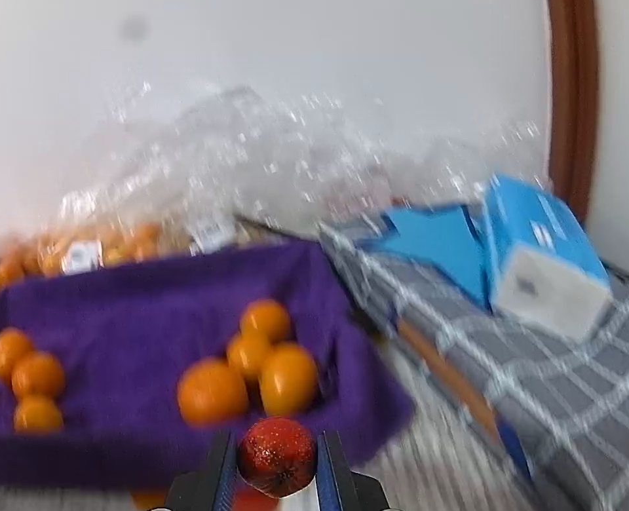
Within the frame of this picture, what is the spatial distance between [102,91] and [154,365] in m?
0.37

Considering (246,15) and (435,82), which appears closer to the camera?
(246,15)

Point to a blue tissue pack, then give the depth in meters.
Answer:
(541, 258), 0.237 meters

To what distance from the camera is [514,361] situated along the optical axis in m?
0.20

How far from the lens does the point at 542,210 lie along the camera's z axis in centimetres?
29.4

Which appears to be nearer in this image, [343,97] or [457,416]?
[457,416]

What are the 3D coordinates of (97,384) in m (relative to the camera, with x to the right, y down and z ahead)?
(-0.154, 0.086, 0.245)

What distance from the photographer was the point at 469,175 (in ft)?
1.55

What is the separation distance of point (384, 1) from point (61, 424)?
0.54m

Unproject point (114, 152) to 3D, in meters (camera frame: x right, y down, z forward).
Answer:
(-0.243, -0.140, 0.451)

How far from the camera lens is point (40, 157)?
0.44 meters

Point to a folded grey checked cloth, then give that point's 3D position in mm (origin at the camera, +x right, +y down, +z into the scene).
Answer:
(597, 379), at (194, 70, 214)

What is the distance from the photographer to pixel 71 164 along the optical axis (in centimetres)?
45.2

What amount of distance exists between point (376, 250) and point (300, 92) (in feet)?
0.87

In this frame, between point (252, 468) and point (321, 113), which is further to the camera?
point (321, 113)

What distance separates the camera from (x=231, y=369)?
218 millimetres

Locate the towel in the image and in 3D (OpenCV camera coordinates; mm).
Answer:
(151, 314), at (-138, 47, 321)

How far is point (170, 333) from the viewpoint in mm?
295

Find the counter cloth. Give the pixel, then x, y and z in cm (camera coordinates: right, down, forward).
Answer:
[433,484], at (6.4, 11.3, 17.6)

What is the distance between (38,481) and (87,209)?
1.156ft

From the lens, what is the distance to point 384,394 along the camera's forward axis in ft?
0.70
